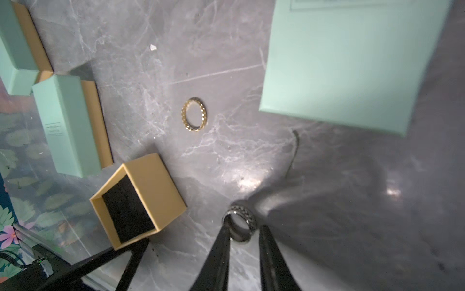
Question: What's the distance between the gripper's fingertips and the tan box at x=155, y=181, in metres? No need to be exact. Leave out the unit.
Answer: 0.07

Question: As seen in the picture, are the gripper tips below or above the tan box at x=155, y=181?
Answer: below

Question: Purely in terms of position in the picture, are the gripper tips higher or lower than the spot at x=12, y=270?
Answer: higher

